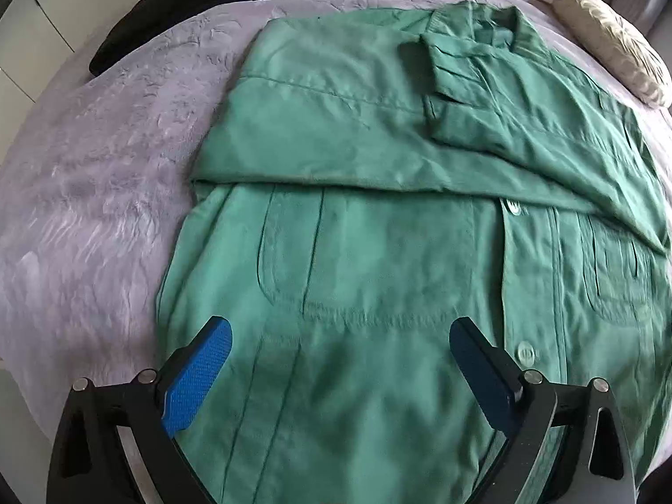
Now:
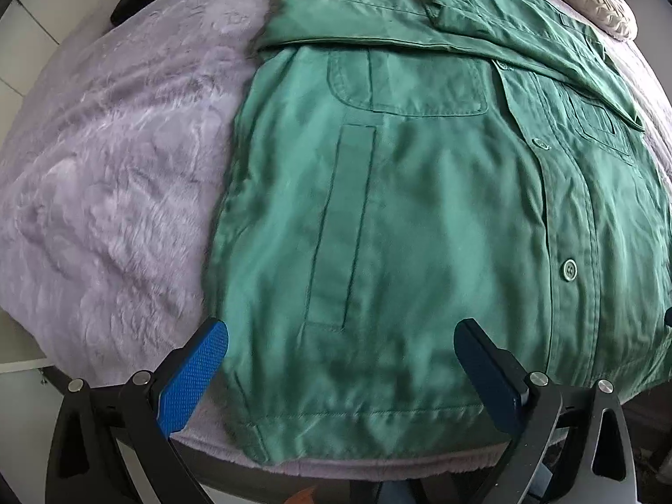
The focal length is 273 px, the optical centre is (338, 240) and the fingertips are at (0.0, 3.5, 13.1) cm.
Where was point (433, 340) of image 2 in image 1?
out of view
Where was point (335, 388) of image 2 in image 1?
out of view
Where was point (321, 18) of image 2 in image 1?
[271, 132]
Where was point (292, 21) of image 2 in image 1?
[229, 141]
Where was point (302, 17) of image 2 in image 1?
[243, 133]
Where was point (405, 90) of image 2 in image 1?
[357, 276]
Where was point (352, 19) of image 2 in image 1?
[314, 130]
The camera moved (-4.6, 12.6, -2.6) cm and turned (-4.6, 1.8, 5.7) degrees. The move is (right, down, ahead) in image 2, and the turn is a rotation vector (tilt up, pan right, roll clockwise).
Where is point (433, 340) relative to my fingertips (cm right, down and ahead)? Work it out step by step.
Match in image 1: out of view, so can't triangulate
Estimated depth ≈ 14.4 cm
Right of the camera ≈ 5.5 cm
Down from the camera ≈ 5.8 cm
From the fingertips = (right, down, depth) − fingertips = (5.5, 5.8, 14.4) − (0.0, 3.5, 13.1) = (5.5, 2.3, 1.3) cm
Is that point where the fingertips would close? no
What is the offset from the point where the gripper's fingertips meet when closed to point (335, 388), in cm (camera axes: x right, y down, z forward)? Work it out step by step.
Match in image 1: out of view, so can't triangulate
Estimated depth ≈ 13.8 cm
Right of the camera ≈ -0.2 cm
Down from the camera ≈ 8.4 cm
From the fingertips = (right, down, depth) − fingertips = (-0.2, 8.4, 13.8) − (0.0, 3.5, 13.1) = (-0.2, 4.9, 0.7) cm
Is that point where the fingertips would close? no
